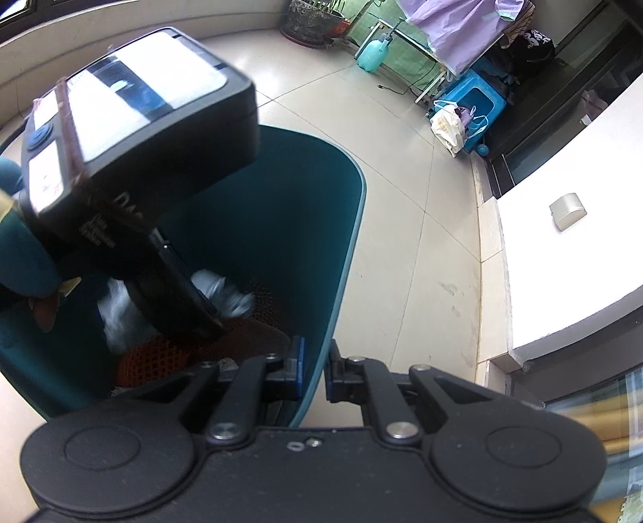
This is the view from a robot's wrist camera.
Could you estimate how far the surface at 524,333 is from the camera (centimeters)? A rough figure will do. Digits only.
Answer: 59
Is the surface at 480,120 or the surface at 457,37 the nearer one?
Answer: surface at 457,37
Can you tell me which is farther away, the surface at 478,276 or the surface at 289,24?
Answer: surface at 289,24
